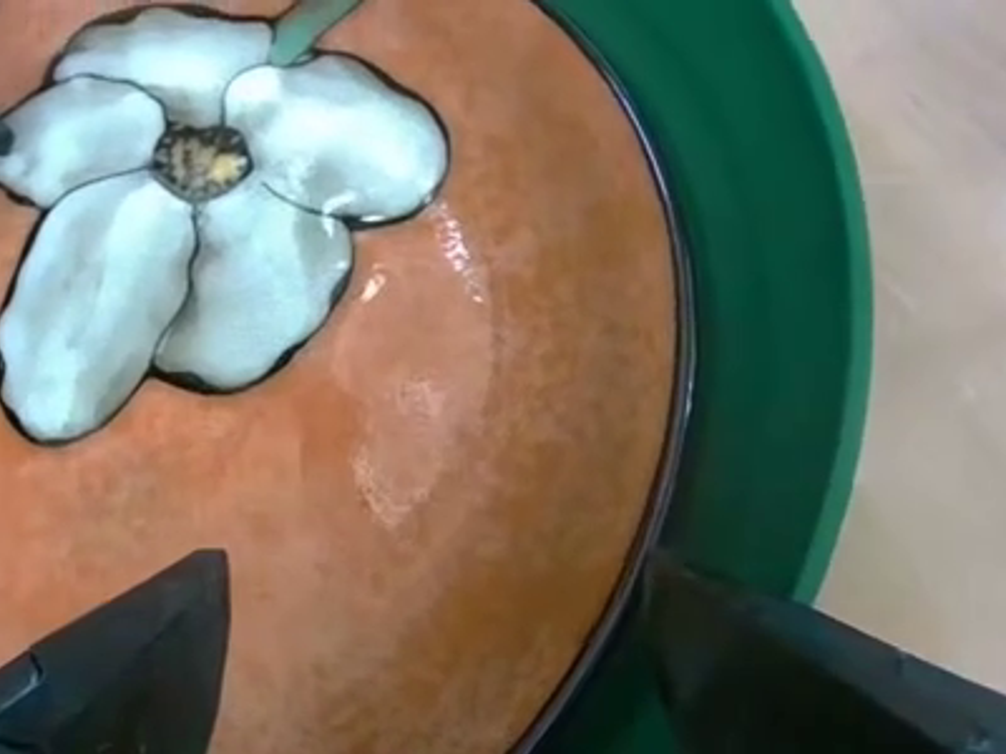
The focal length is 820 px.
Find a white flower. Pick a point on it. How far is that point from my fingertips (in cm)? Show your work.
Where the fingertips would meet: at (468, 585), depth ≈ 10.9 cm
White flower: at (204, 159), depth ≈ 17.5 cm
Forward = object depth - fingertip depth = 17.5 - 10.9 = 6.6 cm
Right of the fingertips ≈ -5.0 cm
Down from the fingertips ≈ -8.0 cm
Total distance = √(forward² + right² + down²) = √(6.6² + (-5.0)² + (-8.0)²) = 11.5 cm
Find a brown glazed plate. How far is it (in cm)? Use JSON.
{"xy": [267, 325], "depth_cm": 16.0}
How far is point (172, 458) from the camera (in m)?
0.16
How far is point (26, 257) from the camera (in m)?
0.18
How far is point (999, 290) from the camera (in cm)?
12.6
